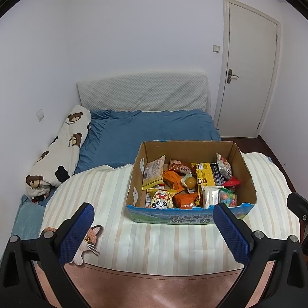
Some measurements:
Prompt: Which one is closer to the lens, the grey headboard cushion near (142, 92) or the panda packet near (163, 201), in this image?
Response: the panda packet

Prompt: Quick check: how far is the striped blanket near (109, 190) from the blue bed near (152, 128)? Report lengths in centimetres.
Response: 97.7 centimetres

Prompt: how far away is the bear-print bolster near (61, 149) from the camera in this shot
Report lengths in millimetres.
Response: 1008 millimetres

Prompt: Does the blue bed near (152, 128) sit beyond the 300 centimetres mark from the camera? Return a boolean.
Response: false

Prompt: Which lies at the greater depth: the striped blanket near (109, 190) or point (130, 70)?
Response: point (130, 70)

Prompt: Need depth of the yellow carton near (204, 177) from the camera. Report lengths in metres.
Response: 0.446 metres

